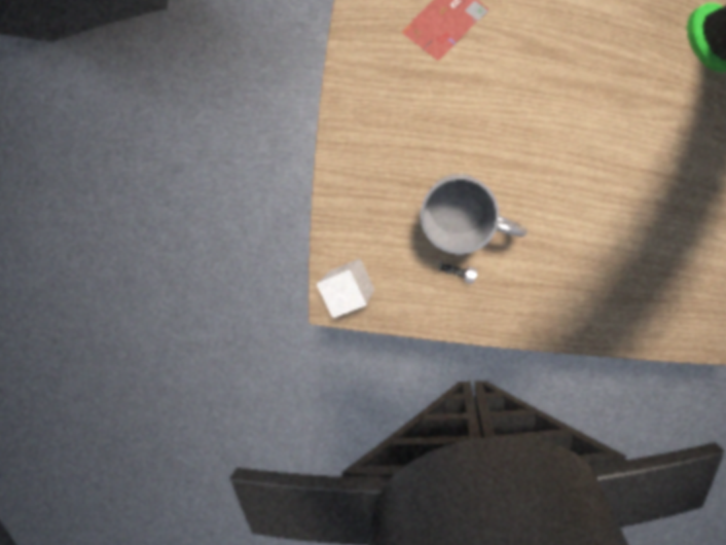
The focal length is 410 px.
estimated depth of the mug at (464, 215):
43cm.
estimated depth of the block at (345, 289):
43cm.
estimated depth of the point at (322, 316):
51cm.
estimated depth of the point at (108, 462):
168cm.
estimated depth of the point at (384, 343):
117cm.
estimated depth of the bolt at (460, 271):
44cm.
real distance the card at (444, 20) to the block at (345, 289):
31cm.
